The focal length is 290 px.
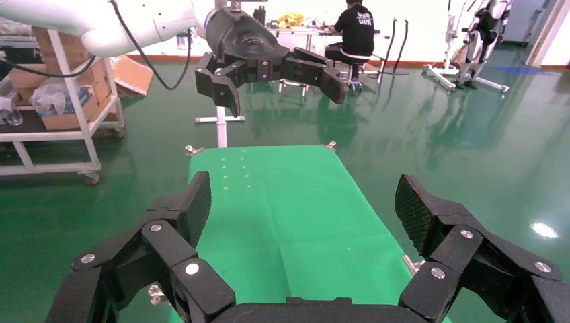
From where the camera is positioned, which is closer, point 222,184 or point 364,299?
point 364,299

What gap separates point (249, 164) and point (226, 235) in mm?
366

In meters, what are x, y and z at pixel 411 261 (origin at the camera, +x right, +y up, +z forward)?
(0.316, -0.246, 0.744)

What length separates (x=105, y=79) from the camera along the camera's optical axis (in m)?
2.15

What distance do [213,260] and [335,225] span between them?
1.146 feet

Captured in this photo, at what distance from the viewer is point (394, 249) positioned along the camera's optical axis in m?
0.78

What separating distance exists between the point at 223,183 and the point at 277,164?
221 mm

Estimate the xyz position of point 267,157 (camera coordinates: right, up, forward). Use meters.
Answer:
(-0.075, 0.030, 1.162)

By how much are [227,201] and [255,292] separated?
33.7cm

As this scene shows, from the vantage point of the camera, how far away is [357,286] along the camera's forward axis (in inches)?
26.87

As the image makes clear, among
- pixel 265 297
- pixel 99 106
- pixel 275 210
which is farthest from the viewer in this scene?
pixel 99 106

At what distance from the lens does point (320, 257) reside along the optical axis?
0.75 m

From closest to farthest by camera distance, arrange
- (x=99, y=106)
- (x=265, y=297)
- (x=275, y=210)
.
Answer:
(x=265, y=297)
(x=275, y=210)
(x=99, y=106)

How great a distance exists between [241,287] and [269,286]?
6.5 centimetres

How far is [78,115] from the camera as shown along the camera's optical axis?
161.6 centimetres

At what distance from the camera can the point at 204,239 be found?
0.79 m

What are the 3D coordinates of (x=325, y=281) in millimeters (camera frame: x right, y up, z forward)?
(92, -276, 692)

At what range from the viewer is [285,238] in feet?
2.64

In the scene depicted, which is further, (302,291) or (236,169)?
(236,169)

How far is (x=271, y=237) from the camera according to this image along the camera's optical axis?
0.81 meters

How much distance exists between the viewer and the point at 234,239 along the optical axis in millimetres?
797

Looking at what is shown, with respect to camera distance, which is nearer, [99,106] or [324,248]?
[324,248]

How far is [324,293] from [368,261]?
15.4cm
